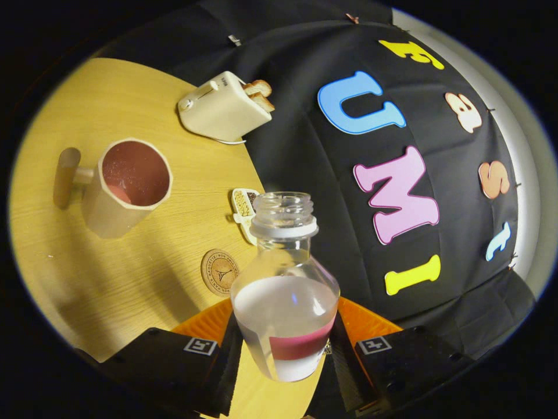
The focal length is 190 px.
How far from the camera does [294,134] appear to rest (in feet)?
2.12

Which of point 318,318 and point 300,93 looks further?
point 300,93

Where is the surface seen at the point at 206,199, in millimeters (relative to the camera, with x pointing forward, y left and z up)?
(340, 137, 22)

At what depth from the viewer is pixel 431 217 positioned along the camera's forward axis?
56.9 cm

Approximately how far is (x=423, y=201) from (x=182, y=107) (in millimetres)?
823

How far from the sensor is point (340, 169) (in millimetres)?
631

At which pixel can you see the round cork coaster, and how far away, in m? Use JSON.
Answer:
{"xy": [220, 272], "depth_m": 0.273}

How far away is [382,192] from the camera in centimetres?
60.7

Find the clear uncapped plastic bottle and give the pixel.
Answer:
(284, 302)

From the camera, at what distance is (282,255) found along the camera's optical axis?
0.305 ft

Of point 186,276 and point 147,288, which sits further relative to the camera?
point 186,276

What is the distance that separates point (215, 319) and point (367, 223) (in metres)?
0.66

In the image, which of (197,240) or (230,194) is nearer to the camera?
(197,240)

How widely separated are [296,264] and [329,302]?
0.03 m

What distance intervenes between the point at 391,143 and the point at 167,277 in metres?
0.76

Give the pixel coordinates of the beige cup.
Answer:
(124,187)

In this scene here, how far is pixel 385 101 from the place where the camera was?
531 millimetres

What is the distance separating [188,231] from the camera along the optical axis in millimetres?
269

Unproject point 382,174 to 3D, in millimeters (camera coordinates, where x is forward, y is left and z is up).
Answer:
(596, -363, 145)

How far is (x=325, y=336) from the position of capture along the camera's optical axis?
0.290 ft
